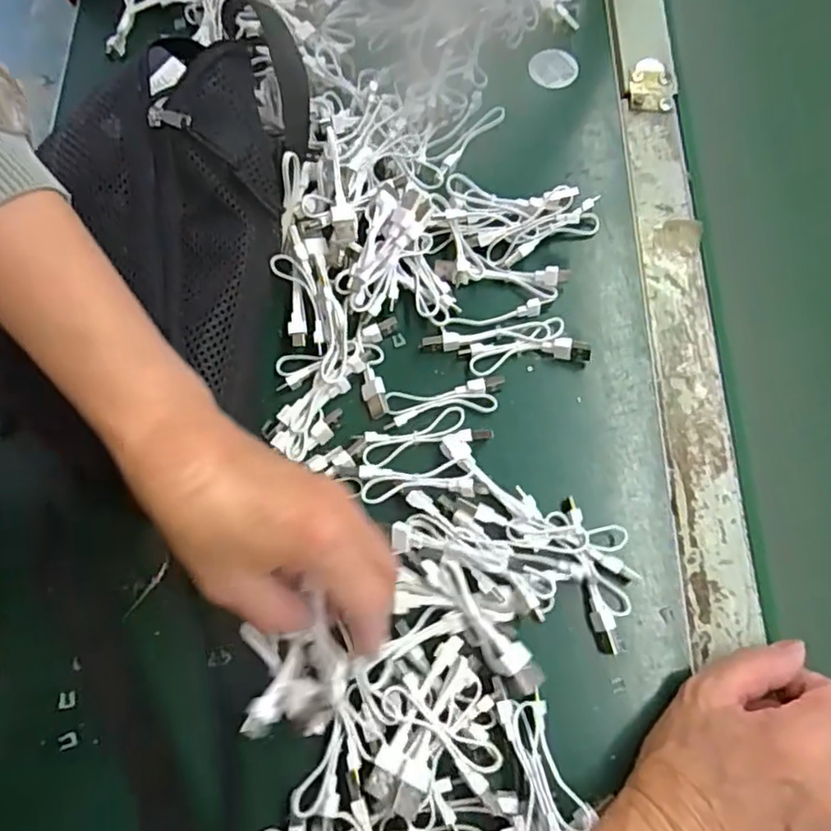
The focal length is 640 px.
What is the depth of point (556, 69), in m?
0.450
